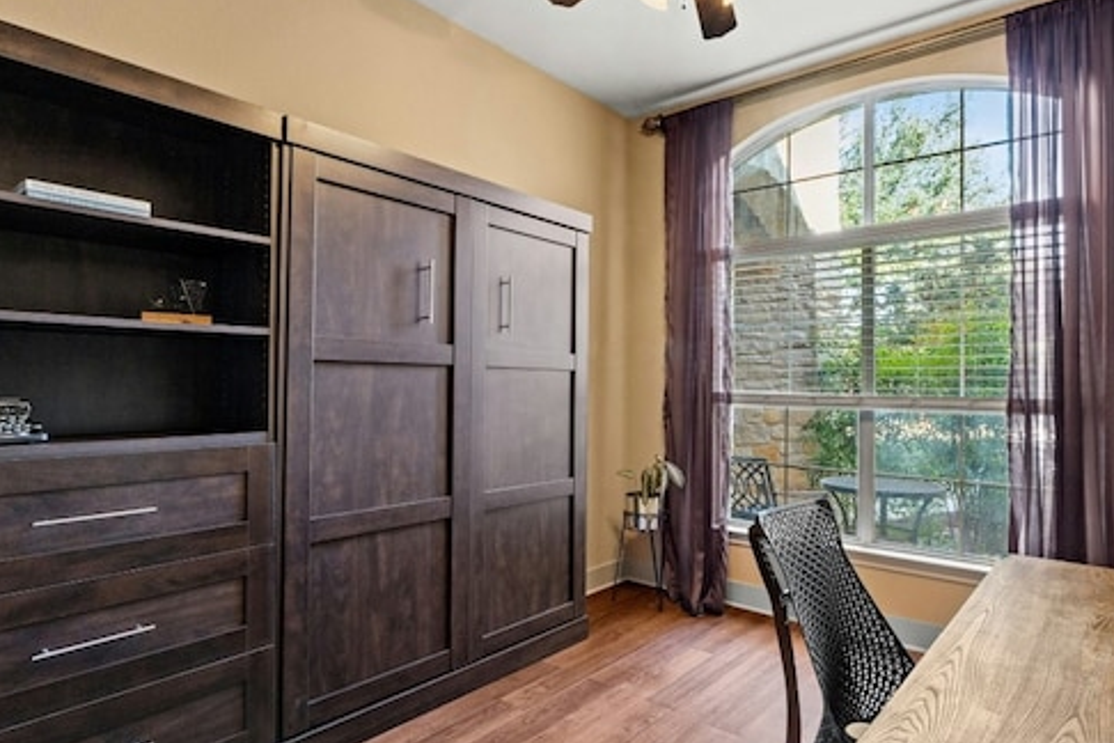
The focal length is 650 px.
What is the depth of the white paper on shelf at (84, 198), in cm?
169.1
